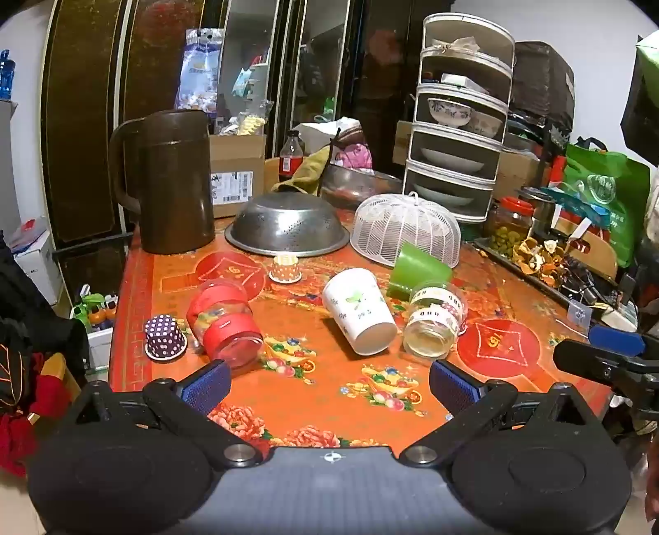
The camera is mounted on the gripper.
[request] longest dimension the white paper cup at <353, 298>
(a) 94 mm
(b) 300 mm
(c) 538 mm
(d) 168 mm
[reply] (a)
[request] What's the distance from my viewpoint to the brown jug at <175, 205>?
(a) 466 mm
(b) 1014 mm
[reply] (a)
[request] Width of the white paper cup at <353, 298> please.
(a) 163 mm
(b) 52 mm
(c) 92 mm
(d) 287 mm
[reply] (b)
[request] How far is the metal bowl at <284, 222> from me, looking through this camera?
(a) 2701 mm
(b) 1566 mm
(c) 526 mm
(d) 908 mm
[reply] (c)
